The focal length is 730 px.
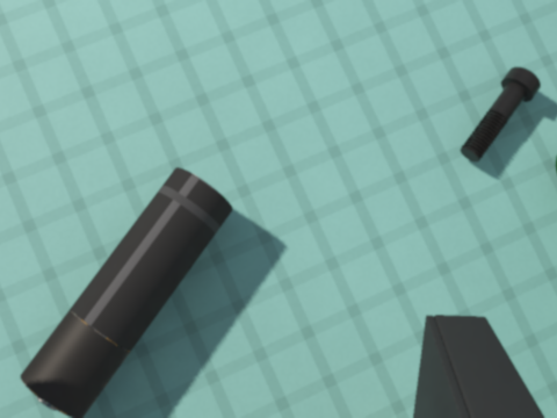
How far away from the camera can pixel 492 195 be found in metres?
0.16

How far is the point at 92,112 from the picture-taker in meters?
0.15

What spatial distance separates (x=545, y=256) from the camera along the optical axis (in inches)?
6.36

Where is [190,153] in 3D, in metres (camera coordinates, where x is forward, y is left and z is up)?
(0.155, 0.019, 0.012)

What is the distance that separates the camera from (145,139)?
15.4 centimetres

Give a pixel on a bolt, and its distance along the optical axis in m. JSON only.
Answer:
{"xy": [501, 110], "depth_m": 0.159}

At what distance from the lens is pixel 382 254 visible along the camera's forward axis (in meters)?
0.16

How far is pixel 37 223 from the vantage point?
14.9 cm

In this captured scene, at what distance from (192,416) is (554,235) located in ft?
0.29

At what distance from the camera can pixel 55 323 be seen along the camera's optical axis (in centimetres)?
14.7

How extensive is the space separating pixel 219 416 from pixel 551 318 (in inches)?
2.91

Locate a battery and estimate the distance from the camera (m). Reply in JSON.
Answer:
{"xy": [125, 294], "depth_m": 0.135}

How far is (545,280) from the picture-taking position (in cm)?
16.1

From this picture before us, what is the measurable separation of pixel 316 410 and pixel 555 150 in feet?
0.26

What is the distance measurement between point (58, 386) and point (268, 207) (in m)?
0.06

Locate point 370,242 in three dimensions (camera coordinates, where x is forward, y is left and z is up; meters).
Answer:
(0.157, -0.020, -0.007)
